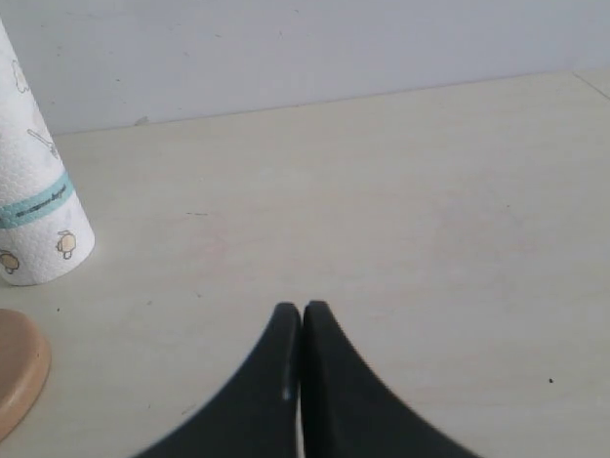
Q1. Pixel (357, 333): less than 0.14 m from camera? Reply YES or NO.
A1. NO

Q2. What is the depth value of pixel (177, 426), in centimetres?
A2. Maybe 29.6 cm.

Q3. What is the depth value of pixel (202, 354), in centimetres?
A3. About 33.6 cm from the camera.

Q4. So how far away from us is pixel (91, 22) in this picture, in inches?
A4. Depth: 23.1 in.

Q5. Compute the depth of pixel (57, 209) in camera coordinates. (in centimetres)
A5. I'd estimate 40.4 cm.

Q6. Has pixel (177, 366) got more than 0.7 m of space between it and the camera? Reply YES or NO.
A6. NO

